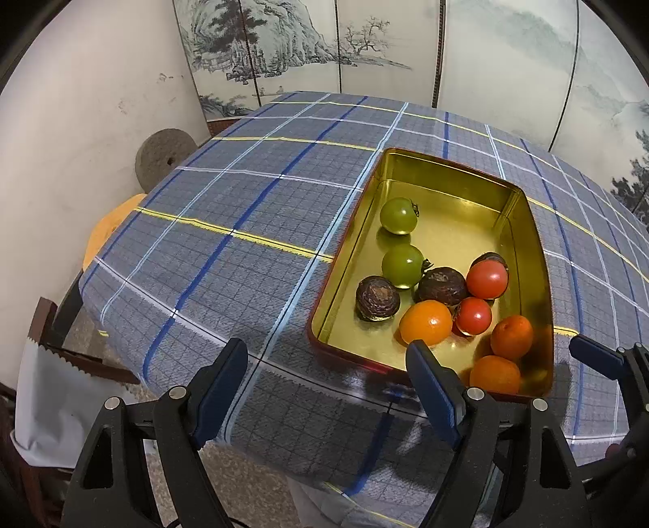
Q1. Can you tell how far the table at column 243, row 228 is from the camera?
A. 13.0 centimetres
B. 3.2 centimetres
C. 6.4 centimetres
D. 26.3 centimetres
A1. D.

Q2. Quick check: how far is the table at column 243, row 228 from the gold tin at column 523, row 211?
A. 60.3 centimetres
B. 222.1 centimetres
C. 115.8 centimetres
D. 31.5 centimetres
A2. D.

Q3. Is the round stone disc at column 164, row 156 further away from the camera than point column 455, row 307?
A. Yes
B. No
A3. A.

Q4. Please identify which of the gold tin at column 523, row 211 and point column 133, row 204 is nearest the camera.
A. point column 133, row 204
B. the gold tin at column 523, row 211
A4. B.

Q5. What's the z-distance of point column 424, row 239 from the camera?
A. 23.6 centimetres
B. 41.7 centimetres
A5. A.

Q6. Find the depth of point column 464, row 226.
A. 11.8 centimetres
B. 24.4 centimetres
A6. B.

